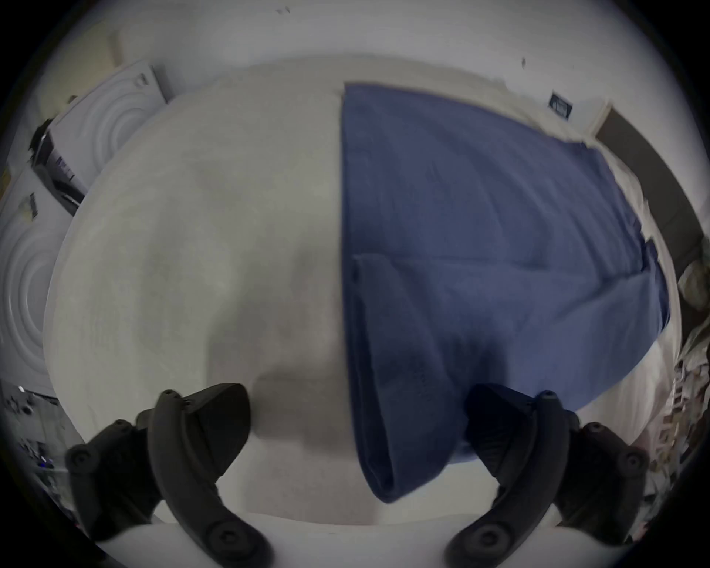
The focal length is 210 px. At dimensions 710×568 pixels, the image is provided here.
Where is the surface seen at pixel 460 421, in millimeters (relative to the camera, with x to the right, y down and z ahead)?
(47, 61, 75)

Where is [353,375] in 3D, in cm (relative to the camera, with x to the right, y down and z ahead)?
(-0.1, 3.9, 8.6)

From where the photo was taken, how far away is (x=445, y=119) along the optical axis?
6.66 inches

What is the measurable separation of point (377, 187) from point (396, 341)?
9.8 centimetres

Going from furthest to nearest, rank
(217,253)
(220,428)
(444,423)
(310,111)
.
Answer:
1. (310,111)
2. (217,253)
3. (444,423)
4. (220,428)

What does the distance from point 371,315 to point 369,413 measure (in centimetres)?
4.4

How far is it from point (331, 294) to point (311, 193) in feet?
0.235

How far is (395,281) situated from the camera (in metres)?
0.096

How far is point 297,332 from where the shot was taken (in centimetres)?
10.0

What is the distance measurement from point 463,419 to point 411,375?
0.113ft

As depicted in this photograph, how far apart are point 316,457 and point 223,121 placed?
355mm

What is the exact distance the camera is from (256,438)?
0.082 metres

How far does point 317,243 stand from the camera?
0.116 meters

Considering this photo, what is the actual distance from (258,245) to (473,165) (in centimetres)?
17.8

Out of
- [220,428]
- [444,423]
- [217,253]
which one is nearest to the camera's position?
[220,428]

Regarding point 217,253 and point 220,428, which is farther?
point 217,253

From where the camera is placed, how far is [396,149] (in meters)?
0.145

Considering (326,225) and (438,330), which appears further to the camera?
(326,225)

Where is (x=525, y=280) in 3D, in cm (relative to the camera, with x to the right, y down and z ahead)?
(10.3, -0.3, 10.2)

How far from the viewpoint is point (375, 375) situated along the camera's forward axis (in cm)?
8.4

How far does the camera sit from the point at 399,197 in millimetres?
125

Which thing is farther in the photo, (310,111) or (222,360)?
(310,111)

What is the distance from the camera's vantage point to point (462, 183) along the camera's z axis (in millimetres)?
133
